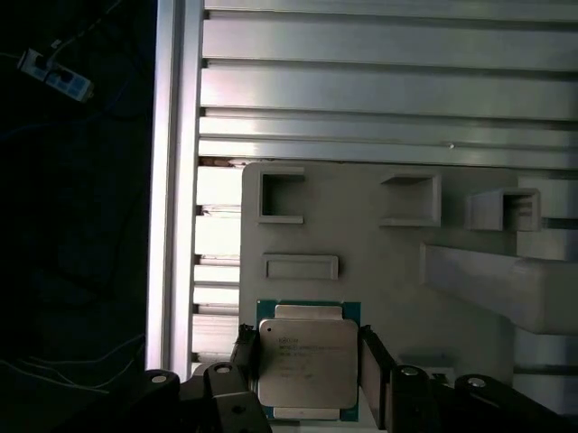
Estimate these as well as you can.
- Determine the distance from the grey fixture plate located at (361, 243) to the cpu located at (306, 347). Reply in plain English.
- From the grey fixture plate located at (361, 243) to the cpu located at (306, 347) it is 14.5 cm.
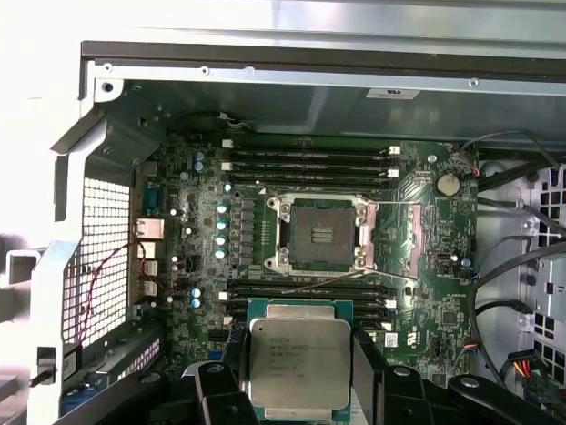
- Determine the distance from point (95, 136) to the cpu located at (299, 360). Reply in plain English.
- From point (95, 136) to the cpu located at (299, 360) it is 16.2 cm.
